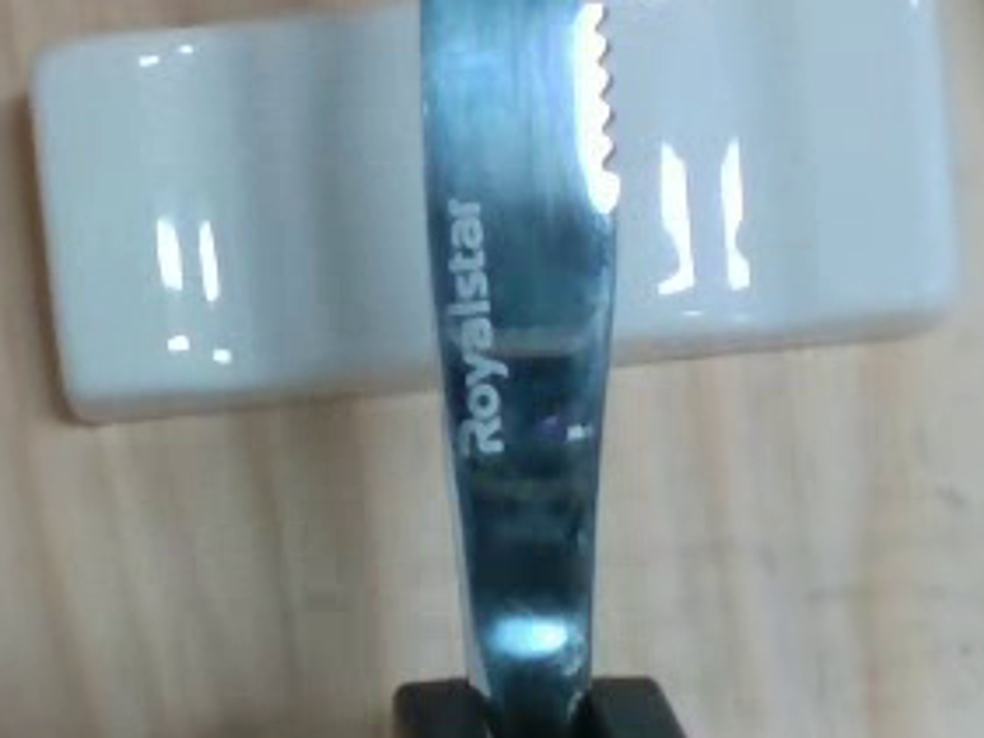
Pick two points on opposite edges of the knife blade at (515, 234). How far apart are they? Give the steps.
True size ≈ 1.6 cm
Edge pixels: (430, 237), (615, 231)
Size in the image = √((615 - 430)² + (237 - 231)²) = 185 px
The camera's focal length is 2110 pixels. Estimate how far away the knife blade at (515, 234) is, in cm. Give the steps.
Distance = focal length × true size / size in the image = 2110 × 1.6 / 185 = 18.2 cm
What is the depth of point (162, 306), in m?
0.246
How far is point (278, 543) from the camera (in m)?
0.257
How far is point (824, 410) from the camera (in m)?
0.248
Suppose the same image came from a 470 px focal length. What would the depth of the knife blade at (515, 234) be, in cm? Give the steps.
Distance = focal length × true size / size in the image = 470 × 1.6 / 185 = 4.1 cm
